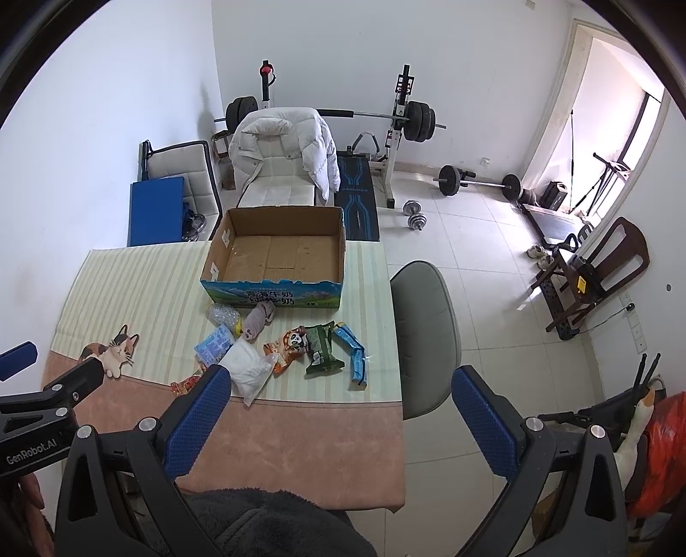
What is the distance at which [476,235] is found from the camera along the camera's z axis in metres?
1.936

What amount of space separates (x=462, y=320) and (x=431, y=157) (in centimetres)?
163.2

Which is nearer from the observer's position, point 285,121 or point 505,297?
point 285,121

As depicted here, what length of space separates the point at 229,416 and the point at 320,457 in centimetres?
22.3

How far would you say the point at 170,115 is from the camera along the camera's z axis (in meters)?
1.133

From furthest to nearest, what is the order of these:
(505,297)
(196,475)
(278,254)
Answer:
(505,297) → (278,254) → (196,475)

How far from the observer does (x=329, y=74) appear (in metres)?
1.569

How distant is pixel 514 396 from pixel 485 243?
1.217 m

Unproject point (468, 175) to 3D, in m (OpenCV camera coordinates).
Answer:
(1.296, -1.179, 2.282)

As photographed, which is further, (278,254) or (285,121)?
(285,121)

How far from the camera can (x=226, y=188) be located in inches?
83.13

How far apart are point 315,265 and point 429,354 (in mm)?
393

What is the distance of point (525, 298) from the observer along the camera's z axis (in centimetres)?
163.5

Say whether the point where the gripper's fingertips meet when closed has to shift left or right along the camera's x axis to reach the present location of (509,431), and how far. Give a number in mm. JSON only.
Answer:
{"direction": "right", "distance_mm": 57}

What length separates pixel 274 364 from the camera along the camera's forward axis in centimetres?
56.8

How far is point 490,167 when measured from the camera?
2210mm

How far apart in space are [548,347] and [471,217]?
1.268 m

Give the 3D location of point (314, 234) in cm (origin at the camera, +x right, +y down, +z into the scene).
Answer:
(-8.0, -17.5, 79.9)

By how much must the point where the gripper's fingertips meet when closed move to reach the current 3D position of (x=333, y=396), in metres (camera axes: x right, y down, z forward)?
(-0.018, 0.198, 0.432)

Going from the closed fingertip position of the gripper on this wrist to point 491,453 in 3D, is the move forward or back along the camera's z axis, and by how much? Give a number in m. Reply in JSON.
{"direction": "back", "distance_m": 0.055}

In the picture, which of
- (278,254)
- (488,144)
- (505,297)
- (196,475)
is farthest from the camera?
(488,144)

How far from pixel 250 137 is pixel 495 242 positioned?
1.981 meters

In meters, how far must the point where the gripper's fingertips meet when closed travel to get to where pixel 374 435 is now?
0.480

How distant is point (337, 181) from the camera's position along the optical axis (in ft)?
5.515

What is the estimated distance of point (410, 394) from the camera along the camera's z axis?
1.880 ft

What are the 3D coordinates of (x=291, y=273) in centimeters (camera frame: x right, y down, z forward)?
(-13.7, -5.0, 72.7)

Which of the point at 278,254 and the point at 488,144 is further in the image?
the point at 488,144
